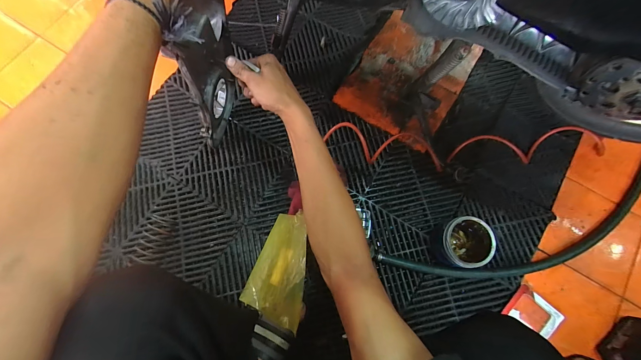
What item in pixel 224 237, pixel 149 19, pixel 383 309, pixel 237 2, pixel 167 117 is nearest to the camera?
pixel 149 19

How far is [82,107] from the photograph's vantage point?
0.18 meters

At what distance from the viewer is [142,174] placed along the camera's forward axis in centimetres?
66.2

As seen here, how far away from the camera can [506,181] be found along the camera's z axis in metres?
0.64

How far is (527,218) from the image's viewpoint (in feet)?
2.07

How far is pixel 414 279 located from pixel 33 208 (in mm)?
616

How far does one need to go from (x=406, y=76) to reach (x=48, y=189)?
74.8cm

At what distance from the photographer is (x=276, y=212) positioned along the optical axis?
64.0 centimetres

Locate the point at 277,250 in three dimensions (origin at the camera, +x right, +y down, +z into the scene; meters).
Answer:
(-0.090, 0.146, 0.564)

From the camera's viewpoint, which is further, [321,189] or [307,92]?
[307,92]

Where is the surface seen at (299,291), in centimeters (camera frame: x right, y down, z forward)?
(-3.3, 17.3, 42.1)

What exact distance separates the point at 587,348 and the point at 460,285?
0.25 metres

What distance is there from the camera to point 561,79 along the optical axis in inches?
18.59

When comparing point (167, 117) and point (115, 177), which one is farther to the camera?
point (167, 117)

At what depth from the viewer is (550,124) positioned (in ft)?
2.17

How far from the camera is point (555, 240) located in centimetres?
59.8

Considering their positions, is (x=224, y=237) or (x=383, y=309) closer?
(x=383, y=309)

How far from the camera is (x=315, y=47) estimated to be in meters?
0.77

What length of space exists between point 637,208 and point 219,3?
101.9cm

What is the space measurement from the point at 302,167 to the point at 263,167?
283 millimetres

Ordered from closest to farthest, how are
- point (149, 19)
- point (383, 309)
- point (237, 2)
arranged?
point (149, 19), point (383, 309), point (237, 2)

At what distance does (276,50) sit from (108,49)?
44.8 cm

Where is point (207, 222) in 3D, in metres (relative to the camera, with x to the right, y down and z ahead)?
(-0.260, 0.098, 0.629)
